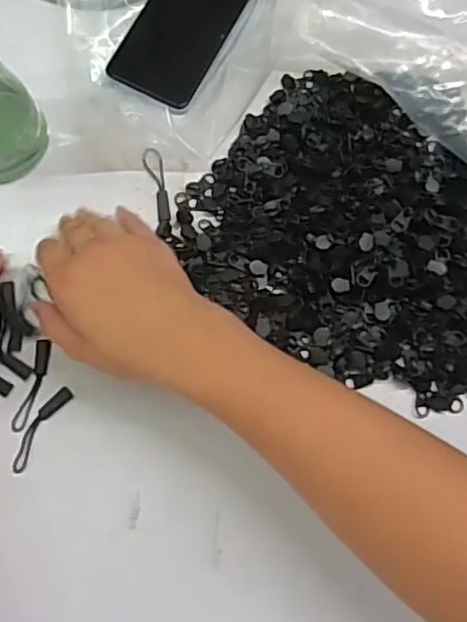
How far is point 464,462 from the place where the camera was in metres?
0.323

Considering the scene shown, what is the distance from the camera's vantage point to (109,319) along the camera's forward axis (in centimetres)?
36.5

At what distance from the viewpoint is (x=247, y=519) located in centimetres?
43.6

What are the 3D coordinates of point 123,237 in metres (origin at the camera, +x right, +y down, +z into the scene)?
(-0.071, -0.049, 0.408)

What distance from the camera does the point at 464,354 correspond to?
43.7 cm

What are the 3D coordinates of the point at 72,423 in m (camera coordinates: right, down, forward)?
(-0.108, 0.073, 0.450)

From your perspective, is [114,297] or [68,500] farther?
[68,500]

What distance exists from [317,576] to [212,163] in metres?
0.290

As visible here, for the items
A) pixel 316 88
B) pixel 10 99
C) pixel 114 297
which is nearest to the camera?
pixel 114 297

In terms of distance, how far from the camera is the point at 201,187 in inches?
18.56

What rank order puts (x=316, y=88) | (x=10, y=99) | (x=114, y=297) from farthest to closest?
(x=316, y=88)
(x=10, y=99)
(x=114, y=297)

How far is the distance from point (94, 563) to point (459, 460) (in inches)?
9.50

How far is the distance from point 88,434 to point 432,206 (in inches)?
11.22

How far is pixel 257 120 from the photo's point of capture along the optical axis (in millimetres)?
477

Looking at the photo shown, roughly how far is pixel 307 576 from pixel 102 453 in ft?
0.504

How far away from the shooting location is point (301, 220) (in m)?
0.450

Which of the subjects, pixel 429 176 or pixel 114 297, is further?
pixel 429 176

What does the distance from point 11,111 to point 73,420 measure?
21.9 cm

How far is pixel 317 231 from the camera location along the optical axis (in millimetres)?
445

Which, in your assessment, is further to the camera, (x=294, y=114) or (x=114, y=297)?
(x=294, y=114)

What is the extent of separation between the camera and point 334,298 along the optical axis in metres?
0.444

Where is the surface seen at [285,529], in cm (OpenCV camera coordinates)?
(3.4, 13.7, 43.2)

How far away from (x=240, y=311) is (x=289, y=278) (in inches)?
1.63
